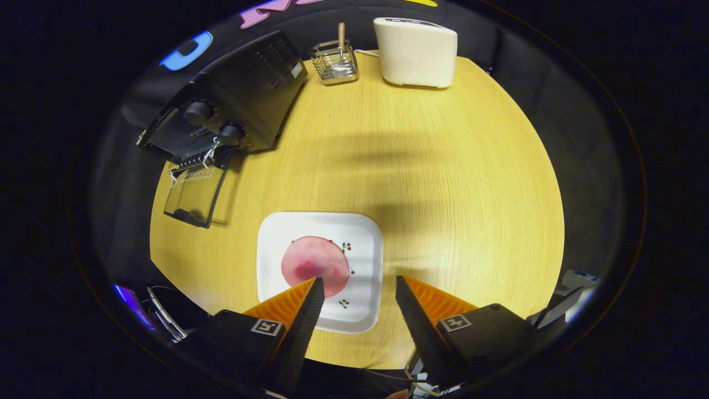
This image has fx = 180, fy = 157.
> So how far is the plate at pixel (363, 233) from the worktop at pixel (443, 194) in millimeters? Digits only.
102
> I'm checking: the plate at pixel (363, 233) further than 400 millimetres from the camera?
no
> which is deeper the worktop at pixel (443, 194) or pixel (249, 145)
pixel (249, 145)
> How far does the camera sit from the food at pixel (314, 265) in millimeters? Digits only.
185
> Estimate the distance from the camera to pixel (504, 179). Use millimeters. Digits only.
170
